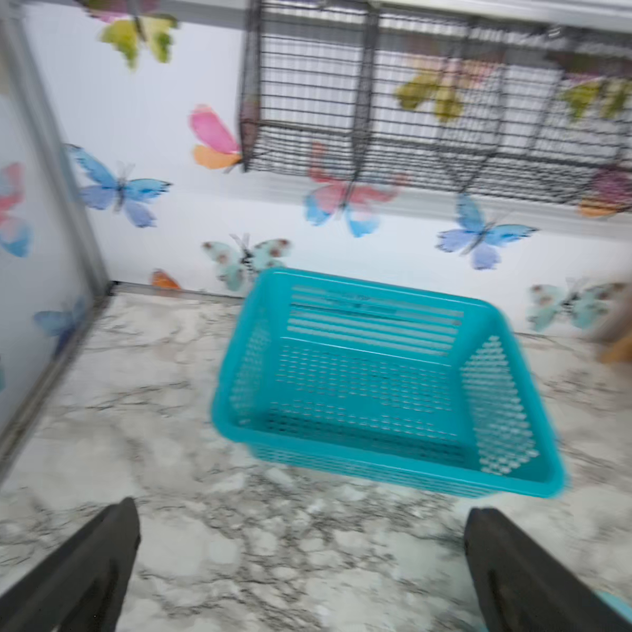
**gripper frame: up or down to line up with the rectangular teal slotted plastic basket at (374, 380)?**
down

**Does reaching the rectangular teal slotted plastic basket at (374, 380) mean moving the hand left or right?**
right

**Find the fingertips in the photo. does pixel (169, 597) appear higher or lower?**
lower

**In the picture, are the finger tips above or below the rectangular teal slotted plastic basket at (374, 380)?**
below

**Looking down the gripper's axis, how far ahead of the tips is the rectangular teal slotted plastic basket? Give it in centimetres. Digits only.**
36.3

